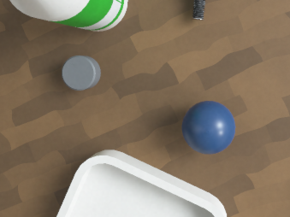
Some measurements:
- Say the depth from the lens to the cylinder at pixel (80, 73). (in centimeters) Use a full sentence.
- The distance between the lens and the cylinder at pixel (80, 73) is 41 centimeters.
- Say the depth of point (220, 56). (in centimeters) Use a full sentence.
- The distance between the lens and point (220, 56) is 40 centimeters.
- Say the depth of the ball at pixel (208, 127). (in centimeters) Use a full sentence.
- The distance between the lens and the ball at pixel (208, 127) is 36 centimeters.
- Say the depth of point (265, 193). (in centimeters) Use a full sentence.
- The distance between the lens and point (265, 193) is 41 centimeters.
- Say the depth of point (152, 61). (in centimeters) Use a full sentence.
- The distance between the lens and point (152, 61) is 41 centimeters.
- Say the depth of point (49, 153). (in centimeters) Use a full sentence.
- The distance between the lens and point (49, 153) is 44 centimeters.
